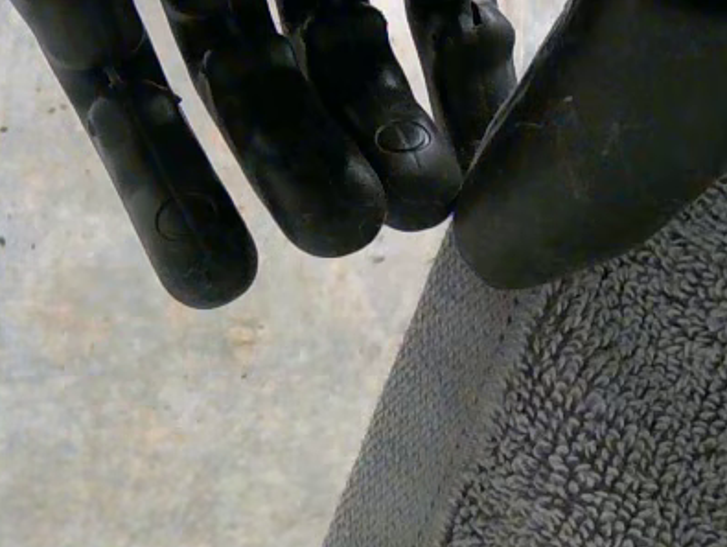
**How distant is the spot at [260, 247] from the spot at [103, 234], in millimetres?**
128

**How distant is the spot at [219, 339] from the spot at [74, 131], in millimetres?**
212

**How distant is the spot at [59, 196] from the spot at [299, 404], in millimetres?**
261

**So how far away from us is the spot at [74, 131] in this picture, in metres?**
0.627

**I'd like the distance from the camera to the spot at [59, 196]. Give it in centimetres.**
61.2

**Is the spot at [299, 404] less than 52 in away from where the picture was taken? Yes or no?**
yes

